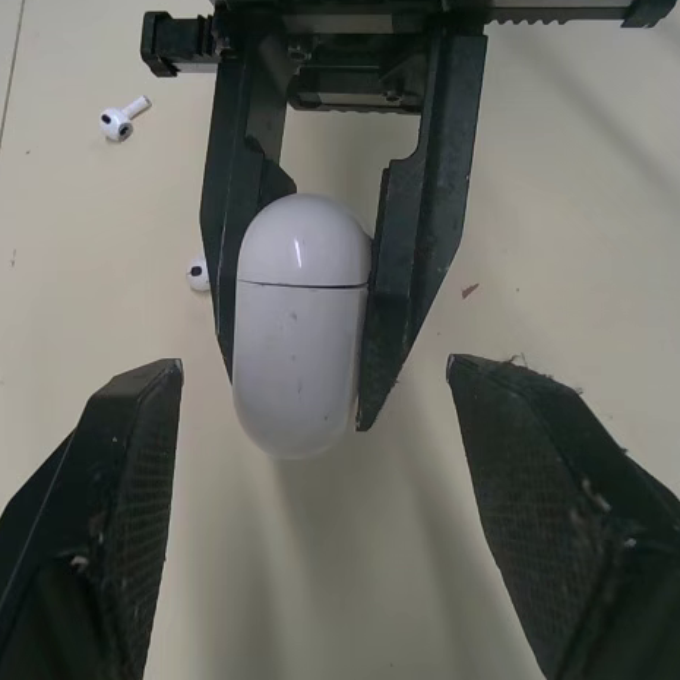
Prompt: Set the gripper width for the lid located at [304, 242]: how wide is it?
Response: It measures about 22 mm.

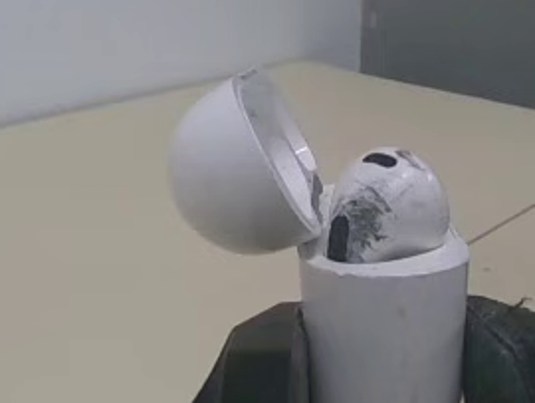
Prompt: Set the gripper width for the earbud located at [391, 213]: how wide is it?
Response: It measures about 13 mm.

